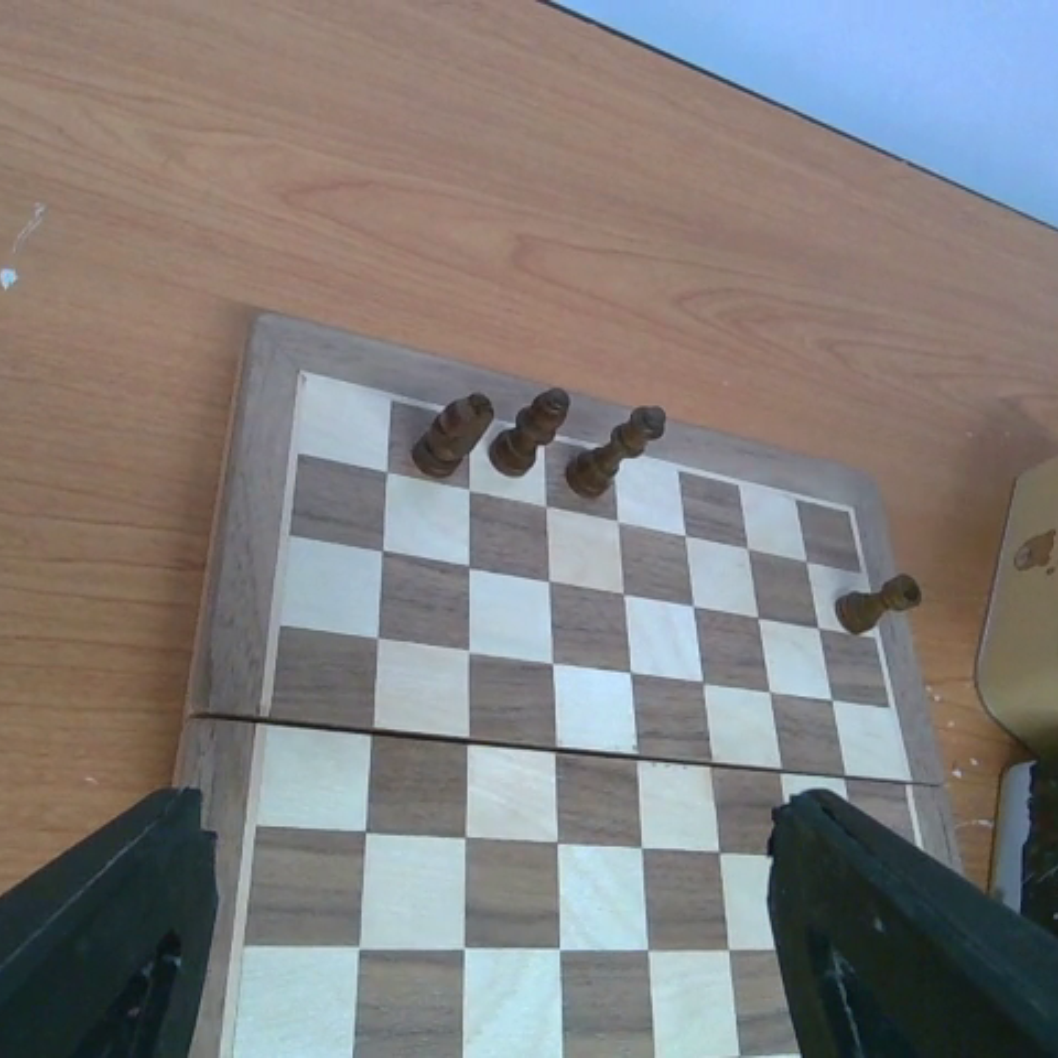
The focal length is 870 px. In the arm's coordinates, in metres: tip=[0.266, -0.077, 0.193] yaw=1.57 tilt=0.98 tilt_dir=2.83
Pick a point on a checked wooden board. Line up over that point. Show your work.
Checked wooden board: pixel (505, 715)
Where the gripper would land: (246, 923)
Offset right in the picture ~ 0.075 m
Offset up in the picture ~ 0.063 m
Picture right, in the arm's axes = (cos(yaw), sin(yaw)) = (cos(1.57), sin(1.57)) = (0.001, 1.000)
Picture up, in the arm's axes = (-sin(yaw), cos(yaw)) = (-1.000, 0.001)
Move = offset right * picture right + offset up * picture up = 0.075 * (0.001, 1.000) + 0.063 * (-1.000, 0.001) = (-0.063, 0.075) m
Target = tip + move = (0.266, -0.077) + (-0.063, 0.075) = (0.203, -0.002) m
Distance to move = sqrt((-0.063)**2 + 0.075**2) = 0.098 m
Lined up before moving (within 0.02 m)? 0.098 >= 0.02, so no
